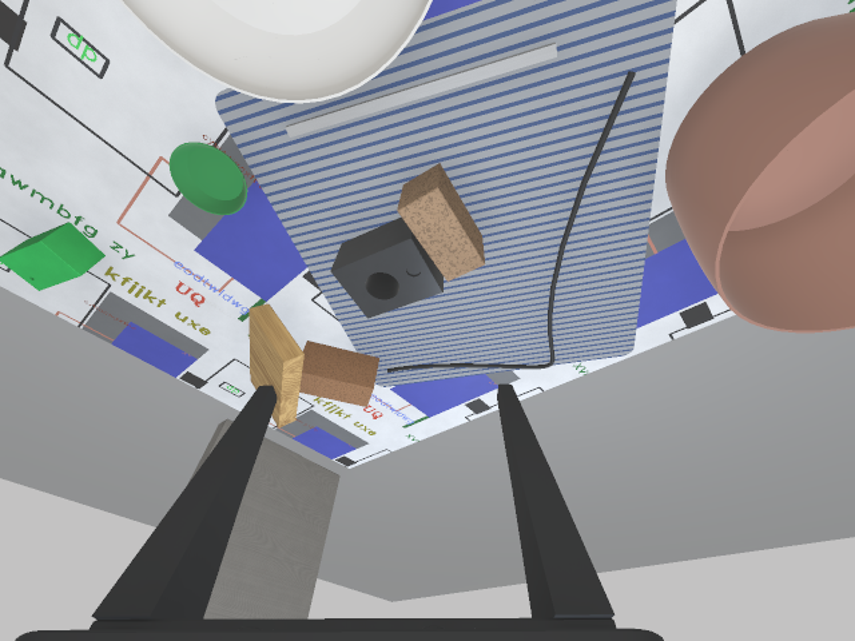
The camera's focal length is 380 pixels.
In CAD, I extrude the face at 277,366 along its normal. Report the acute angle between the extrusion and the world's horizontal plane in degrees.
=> 46 degrees
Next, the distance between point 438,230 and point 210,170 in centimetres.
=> 23.1 cm
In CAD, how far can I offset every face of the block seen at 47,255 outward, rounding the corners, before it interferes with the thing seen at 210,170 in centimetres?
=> 16.3 cm
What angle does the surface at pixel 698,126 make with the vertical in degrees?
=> 10 degrees
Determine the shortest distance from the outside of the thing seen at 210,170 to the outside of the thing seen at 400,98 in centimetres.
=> 5.7 cm
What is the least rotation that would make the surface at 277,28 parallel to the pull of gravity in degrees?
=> 88 degrees
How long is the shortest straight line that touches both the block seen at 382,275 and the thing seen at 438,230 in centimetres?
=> 0.5 cm
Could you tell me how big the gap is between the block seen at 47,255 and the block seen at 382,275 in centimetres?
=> 28.7 cm
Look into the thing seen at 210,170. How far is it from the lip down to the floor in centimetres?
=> 1.3 cm
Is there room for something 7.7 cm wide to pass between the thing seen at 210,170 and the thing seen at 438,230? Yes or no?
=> yes
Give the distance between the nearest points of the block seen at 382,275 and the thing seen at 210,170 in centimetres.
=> 9.9 cm
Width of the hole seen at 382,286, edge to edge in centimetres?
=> 3.5 cm
